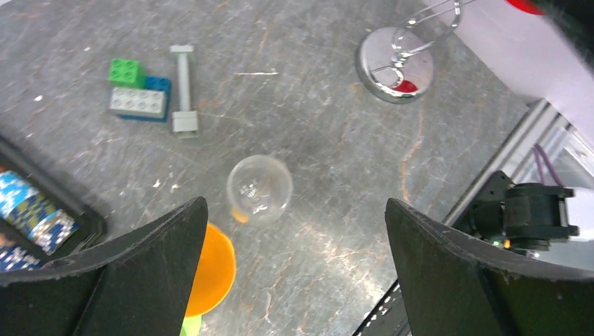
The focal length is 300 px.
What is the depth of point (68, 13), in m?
0.46
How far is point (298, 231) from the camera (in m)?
0.45
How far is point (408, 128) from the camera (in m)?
0.53
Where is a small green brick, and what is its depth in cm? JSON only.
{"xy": [127, 73], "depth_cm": 39.4}
